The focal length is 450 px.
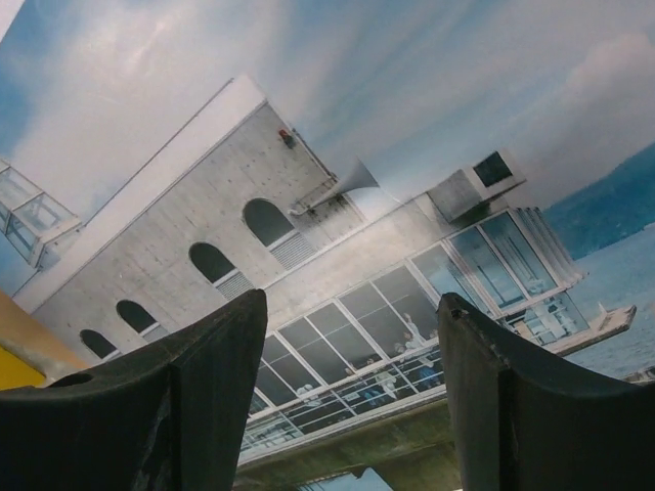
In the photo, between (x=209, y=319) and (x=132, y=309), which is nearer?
(x=209, y=319)

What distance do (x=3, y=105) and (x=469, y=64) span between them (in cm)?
17.9

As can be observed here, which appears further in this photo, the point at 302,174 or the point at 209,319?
the point at 302,174

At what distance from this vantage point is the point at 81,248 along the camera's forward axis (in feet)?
0.704

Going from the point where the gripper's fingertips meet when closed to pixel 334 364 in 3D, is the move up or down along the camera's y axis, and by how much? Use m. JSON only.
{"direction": "down", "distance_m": 0.037}

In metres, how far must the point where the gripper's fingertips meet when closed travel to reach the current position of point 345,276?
0.030

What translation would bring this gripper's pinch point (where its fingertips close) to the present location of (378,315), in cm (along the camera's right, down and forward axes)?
(1.3, 1.1, 3.5)

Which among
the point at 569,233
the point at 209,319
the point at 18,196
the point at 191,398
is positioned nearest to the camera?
the point at 191,398

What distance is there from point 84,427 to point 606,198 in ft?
0.482

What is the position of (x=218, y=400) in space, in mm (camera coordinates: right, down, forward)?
(-25, 35, 104)

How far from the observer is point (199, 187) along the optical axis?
17.8cm

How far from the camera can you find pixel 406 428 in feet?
0.701

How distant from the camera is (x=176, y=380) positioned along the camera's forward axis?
0.272ft

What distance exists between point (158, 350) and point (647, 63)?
5.66 inches

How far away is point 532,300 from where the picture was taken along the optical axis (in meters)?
0.161

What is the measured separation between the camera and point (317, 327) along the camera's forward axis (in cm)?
19.7

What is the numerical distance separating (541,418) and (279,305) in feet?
0.484

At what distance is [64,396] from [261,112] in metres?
0.116

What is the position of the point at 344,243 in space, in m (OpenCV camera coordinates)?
(0.007, -0.001, 0.172)

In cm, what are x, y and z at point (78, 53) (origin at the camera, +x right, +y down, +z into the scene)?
(-8.7, -6.8, 16.4)

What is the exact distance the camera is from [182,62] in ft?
0.504

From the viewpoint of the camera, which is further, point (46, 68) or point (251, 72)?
point (46, 68)

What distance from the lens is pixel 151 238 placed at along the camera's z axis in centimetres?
19.9

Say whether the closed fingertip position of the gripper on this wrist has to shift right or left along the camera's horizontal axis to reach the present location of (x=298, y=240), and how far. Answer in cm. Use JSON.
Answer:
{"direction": "left", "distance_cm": 2.0}

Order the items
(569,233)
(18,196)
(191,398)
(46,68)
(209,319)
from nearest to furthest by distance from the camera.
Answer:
(191,398)
(209,319)
(569,233)
(46,68)
(18,196)

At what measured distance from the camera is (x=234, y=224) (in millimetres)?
182

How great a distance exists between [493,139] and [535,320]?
0.074 metres
